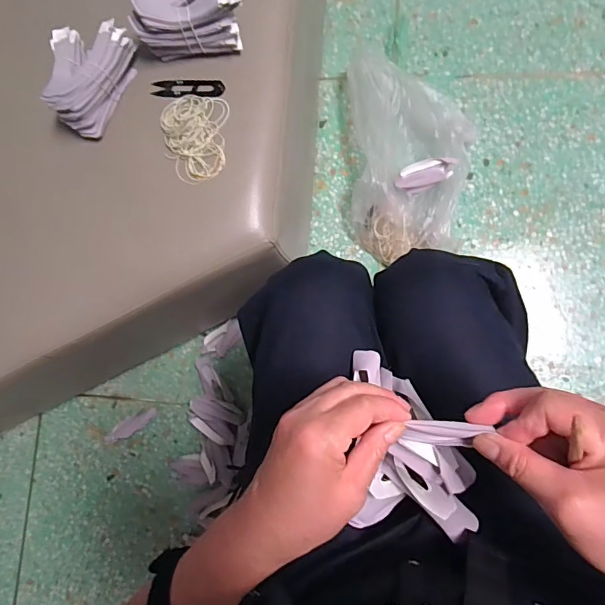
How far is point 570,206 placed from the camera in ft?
2.862

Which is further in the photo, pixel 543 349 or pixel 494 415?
pixel 543 349

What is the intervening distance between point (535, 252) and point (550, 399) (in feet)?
2.298

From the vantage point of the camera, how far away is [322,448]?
10.40 inches

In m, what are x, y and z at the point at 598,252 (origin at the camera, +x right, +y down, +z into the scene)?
(0.557, -0.094, 0.856)

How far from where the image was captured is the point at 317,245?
0.930m

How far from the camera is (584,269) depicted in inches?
33.89

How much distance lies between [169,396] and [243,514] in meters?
0.706

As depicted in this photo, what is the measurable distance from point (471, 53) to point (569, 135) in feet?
0.857

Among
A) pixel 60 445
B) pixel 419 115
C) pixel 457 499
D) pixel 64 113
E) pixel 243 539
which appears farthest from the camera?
pixel 60 445

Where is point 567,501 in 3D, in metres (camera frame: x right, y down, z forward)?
(0.137, 0.103, 0.237)

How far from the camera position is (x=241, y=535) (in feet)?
0.892

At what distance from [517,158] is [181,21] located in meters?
0.682

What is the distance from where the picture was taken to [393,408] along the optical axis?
301mm

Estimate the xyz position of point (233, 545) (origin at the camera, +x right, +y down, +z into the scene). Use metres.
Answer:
(-0.041, 0.145, 0.271)

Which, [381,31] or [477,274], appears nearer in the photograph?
[477,274]

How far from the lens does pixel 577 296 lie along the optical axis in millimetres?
862

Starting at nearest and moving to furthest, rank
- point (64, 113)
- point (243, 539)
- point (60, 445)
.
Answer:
1. point (243, 539)
2. point (64, 113)
3. point (60, 445)

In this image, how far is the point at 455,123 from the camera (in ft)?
2.776

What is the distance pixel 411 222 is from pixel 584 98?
439 mm

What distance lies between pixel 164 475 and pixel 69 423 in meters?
0.234

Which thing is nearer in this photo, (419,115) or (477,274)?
(477,274)

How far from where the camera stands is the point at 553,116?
35.39 inches
